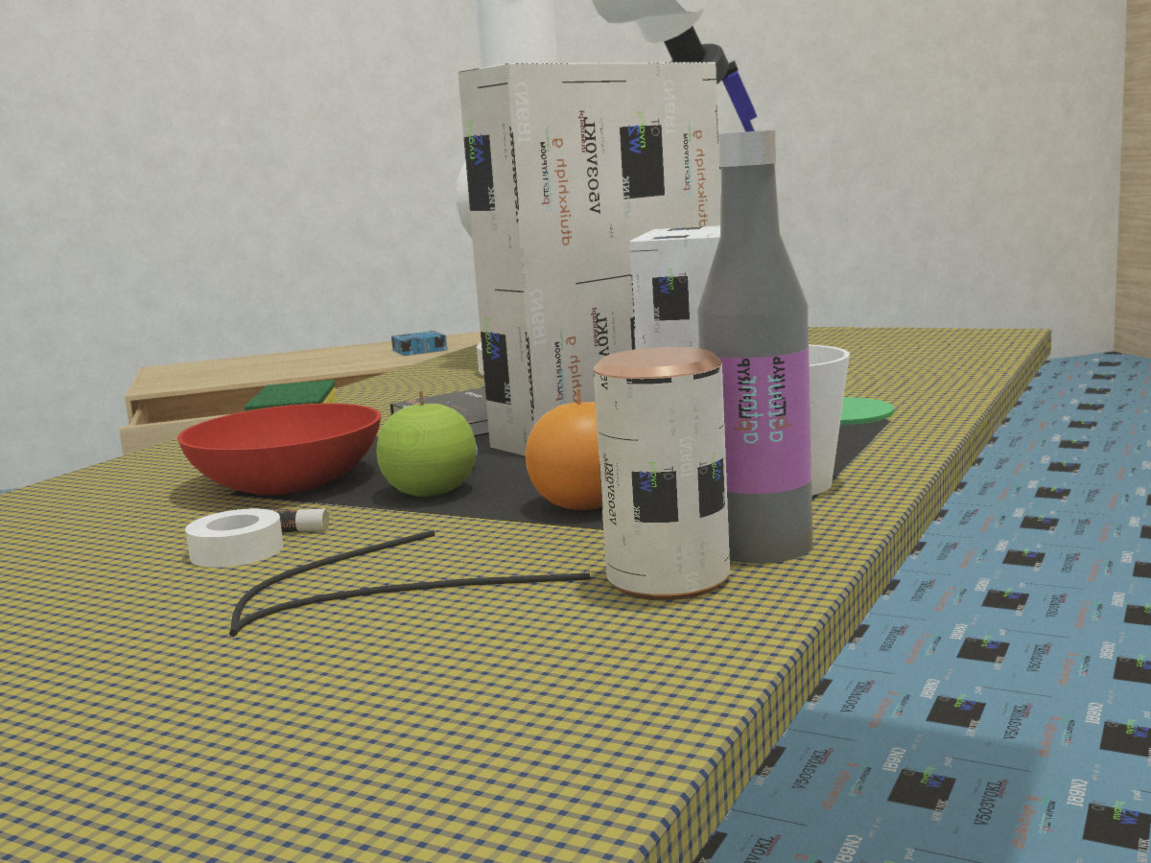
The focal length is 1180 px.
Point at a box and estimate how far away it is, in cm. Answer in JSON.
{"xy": [575, 214], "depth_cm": 89.4}
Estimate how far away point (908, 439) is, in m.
0.887
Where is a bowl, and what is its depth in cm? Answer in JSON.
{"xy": [284, 460], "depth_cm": 81.0}
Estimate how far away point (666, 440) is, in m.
0.580
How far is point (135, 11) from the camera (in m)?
3.381
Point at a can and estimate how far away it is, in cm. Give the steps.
Position in the image: (663, 471)
Endpoints: (656, 348), (669, 599)
Apparent size = sqrt((669 - 656)^2 + (599 - 348)^2) = 251 px
Real size ≈ 12.9 cm
Depth = focal length * real size / apparent size = 1180 * 12.9 / 251 = 60.6 cm
